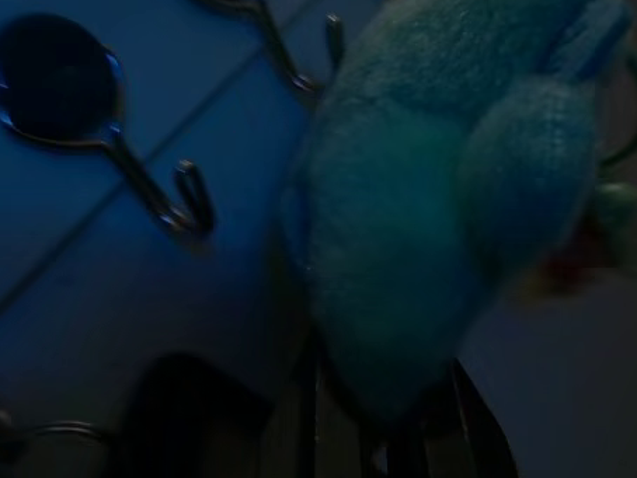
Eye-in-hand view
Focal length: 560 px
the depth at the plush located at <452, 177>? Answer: About 2.7 in
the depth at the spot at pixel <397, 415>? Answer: About 2.8 in
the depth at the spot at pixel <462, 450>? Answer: About 2.8 in
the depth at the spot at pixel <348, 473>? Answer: About 2.5 in
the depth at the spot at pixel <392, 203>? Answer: About 2.8 in
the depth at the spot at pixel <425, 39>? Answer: About 3.4 in
